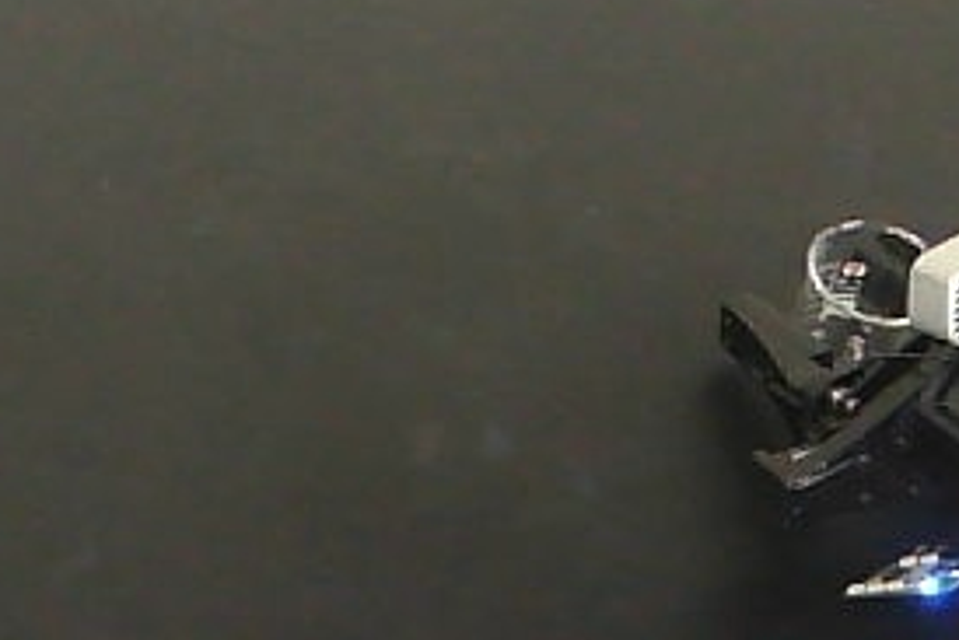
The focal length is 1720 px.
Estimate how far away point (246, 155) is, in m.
0.726
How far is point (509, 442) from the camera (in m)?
0.626
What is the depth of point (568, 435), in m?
0.627
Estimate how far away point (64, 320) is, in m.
0.662
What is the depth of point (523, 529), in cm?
60.3
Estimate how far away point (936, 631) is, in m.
0.580
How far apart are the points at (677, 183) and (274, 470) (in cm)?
21.8
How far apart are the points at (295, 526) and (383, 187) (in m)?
0.168
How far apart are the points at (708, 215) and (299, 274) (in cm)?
16.8
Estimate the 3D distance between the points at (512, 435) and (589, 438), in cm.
2.8
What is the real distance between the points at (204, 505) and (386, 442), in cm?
7.1
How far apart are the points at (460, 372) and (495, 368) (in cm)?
1.3
